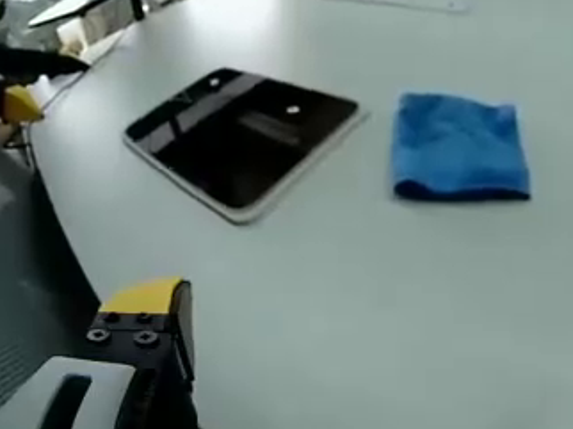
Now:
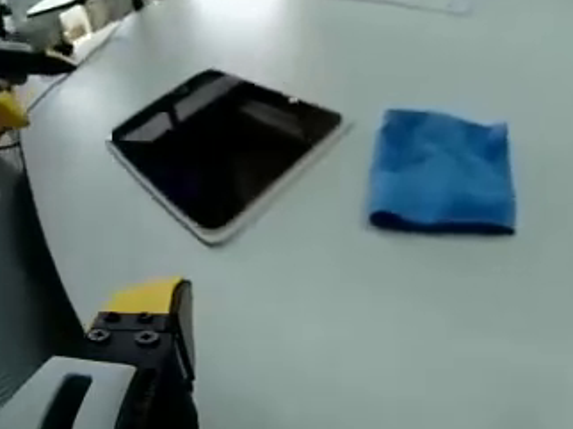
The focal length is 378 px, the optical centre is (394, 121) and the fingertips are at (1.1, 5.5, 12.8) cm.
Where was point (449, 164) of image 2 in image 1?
[464, 140]
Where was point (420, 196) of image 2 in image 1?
[440, 168]
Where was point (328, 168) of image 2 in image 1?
[348, 150]
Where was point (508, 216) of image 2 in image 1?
[522, 182]
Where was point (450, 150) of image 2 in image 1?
[464, 129]
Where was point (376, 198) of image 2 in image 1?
[399, 171]
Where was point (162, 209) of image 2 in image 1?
[186, 194]
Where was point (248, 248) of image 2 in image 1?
[273, 226]
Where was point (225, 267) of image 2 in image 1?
[249, 247]
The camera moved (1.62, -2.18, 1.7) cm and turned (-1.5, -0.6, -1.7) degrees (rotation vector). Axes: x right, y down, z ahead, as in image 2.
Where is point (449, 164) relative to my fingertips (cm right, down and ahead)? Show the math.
Match in image 1: (464, 140)
Lens distortion: small
Corrected for the turn = (464, 140) rotated by (1.5, 0.6, 1.7) degrees = (468, 132)
Disparity in y = 132 - 164 = -32 px
Pixels from centre = 132 - 121 = 11 px
Depth = (focal length · move down - pixels from centre · move ahead) / disparity = (378 · (-2.18) - 11 · 1.7) / (-32) = (-824.04 - 18.7) / (-32) = -842.74 / (-32) = 26.3 cm
Right of the camera = (x - centre x) · depth / focal length = (449 - 394) · 26.3 / 378 = 3.8 cm
Down from the camera = (y - centre y) · depth / focal length = (164 - 121) · 26.3 / 378 = 3.0 cm
From the fingertips = (right, down, depth) - fingertips = (3.8, 3.0, 26.3) - (1.1, 5.5, 12.8) = (2.7, -2.5, 13.5) cm
Would the fingertips close on that exact spot? no
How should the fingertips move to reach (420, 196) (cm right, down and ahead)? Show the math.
Match in image 1: (440, 168)
Lens distortion: small
Corrected for the turn = (440, 168) rotated by (1.5, 0.6, 1.7) degrees = (443, 159)
Disparity in y = 159 - 196 = -37 px
Pixels from centre = 159 - 121 = 38 px
Depth = (focal length · move down - pixels from centre · move ahead) / disparity = (378 · (-2.18) - 38 · 1.7) / (-37) = (-824.04 - 64.6) / (-37) = -888.64 / (-37) = 24.0 cm
Right of the camera = (x - centre x) · depth / focal length = (420 - 394) · 24.0 / 378 = 1.7 cm
Down from the camera = (y - centre y) · depth / focal length = (196 - 121) · 24.0 / 378 = 4.8 cm
From the fingertips = (right, down, depth) - fingertips = (1.7, 4.8, 24.0) - (1.1, 5.5, 12.8) = (0.6, -0.7, 11.2) cm
Would the fingertips close on that exact spot? no
